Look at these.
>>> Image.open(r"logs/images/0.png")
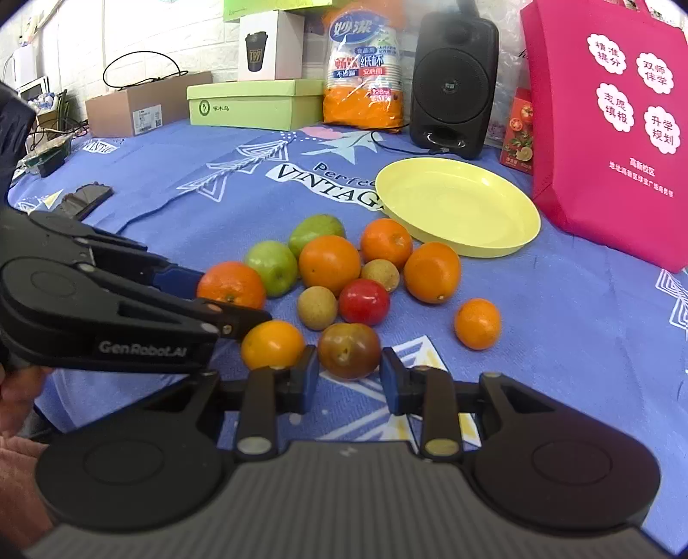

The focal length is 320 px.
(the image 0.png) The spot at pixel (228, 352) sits 7.0 inches from the camera.
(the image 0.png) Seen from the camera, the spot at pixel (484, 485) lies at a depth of 1.7 inches.
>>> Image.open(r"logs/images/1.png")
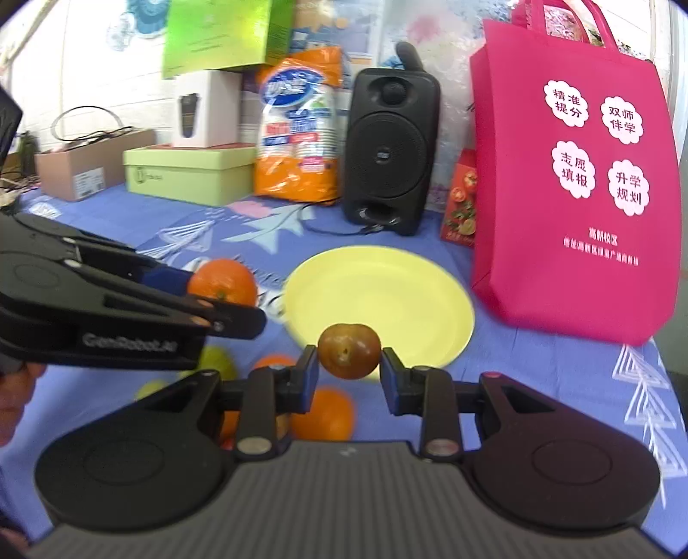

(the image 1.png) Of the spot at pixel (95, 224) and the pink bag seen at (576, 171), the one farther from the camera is the spot at pixel (95, 224).
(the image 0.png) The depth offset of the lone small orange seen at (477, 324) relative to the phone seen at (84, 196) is -5.9 inches.
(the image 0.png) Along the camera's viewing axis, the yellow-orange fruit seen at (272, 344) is 6.0 inches out.
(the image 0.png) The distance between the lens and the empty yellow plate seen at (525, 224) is 12.2 inches.
